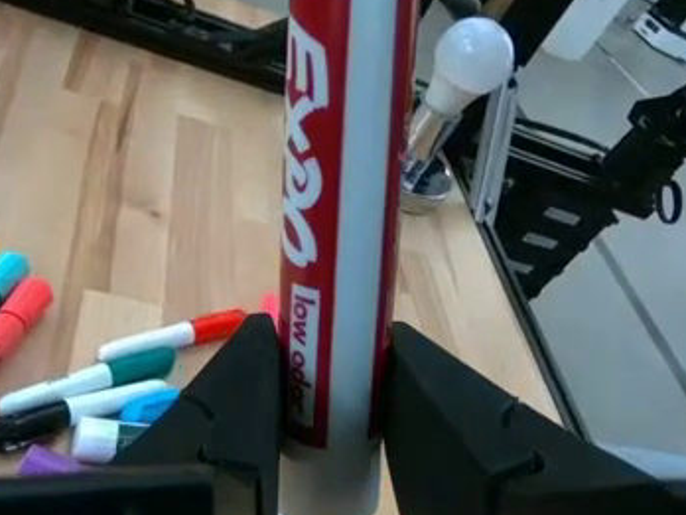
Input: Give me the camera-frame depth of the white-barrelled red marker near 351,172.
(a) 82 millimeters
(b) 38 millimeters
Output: a
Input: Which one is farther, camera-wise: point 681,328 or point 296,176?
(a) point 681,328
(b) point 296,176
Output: a
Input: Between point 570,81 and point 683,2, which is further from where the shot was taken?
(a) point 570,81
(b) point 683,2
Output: b
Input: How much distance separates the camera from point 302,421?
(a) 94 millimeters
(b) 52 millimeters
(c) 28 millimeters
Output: a
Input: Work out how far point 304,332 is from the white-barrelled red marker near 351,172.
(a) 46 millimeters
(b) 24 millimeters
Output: b
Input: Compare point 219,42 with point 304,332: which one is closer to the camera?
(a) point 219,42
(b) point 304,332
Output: b
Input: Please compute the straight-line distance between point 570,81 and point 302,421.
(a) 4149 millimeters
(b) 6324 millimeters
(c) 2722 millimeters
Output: a
